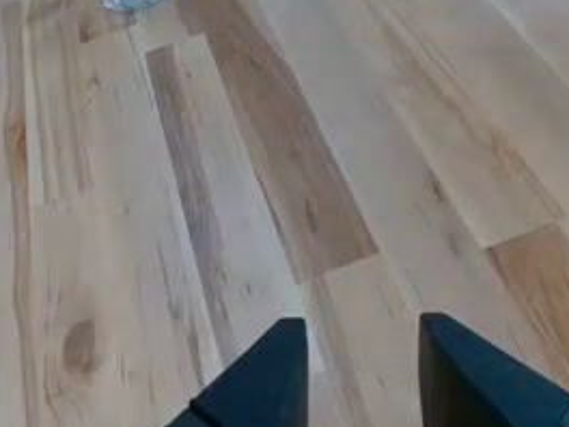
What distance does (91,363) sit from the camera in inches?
13.22

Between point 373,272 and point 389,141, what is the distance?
8.8 centimetres

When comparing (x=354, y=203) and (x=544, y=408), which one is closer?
(x=544, y=408)

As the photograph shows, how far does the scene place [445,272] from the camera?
0.325 m

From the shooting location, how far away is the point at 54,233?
397 millimetres

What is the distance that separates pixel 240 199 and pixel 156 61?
15.3cm

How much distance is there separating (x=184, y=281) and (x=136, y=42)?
223 mm

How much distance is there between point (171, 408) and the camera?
311 mm

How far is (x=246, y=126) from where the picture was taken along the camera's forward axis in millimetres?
421

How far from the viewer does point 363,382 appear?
29.9 cm

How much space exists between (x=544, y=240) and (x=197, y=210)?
0.180m

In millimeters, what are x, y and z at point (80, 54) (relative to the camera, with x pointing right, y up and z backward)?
(-147, 114, -509)

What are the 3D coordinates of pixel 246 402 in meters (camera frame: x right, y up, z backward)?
(-0.004, -0.020, -0.074)

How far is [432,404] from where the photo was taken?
0.310 ft

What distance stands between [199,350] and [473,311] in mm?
127

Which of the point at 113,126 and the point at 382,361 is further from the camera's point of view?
the point at 113,126

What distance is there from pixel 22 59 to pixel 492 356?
50.4 cm

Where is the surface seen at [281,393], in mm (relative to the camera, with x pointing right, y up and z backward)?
(0, -20, -77)

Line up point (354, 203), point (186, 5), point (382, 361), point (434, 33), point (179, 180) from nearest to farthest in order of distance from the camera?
1. point (382, 361)
2. point (354, 203)
3. point (179, 180)
4. point (434, 33)
5. point (186, 5)

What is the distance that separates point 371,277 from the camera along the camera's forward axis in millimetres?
333

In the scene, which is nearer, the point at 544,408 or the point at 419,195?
the point at 544,408

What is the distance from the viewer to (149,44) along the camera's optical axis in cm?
49.8

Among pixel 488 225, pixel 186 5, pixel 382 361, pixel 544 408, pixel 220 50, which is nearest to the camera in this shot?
pixel 544 408
